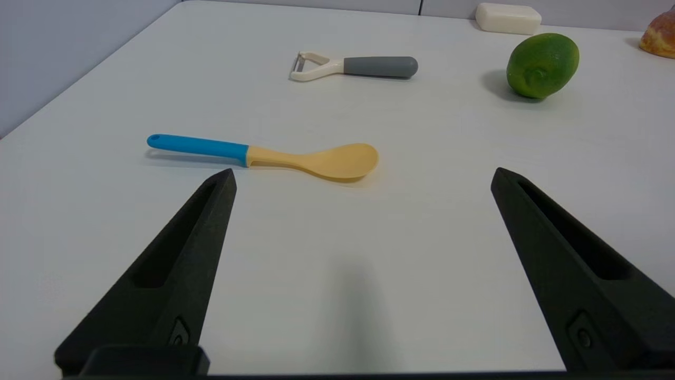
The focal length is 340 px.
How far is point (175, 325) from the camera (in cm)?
7.3
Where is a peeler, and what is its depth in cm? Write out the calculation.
Location: (371, 66)
Edges: (292, 66), (417, 66)
Apparent span = 417 - 292 = 125 px
Physical span ≈ 14.4 cm
Distance from the camera = focal length * physical span / apparent span = 340 * 14.4 / 125 = 39.2 cm
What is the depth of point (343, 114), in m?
0.335
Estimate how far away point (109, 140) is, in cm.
28.7
